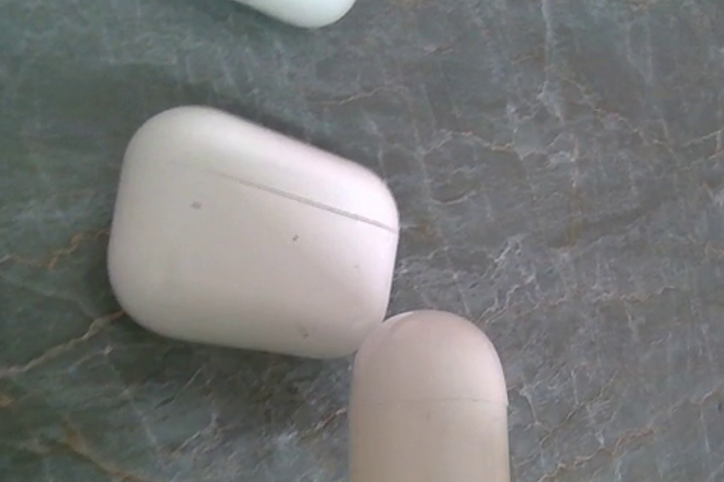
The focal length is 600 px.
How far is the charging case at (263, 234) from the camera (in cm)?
12.0
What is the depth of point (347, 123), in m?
0.151
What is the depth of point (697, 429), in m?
0.274
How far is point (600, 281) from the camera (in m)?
0.223
